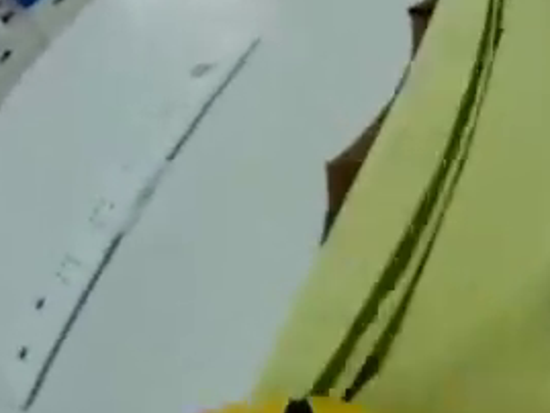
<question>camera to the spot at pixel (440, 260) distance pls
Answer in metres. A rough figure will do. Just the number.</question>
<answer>0.13</answer>
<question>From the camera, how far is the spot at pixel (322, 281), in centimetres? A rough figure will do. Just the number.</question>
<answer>15</answer>
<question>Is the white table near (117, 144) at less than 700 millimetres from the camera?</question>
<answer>Yes</answer>
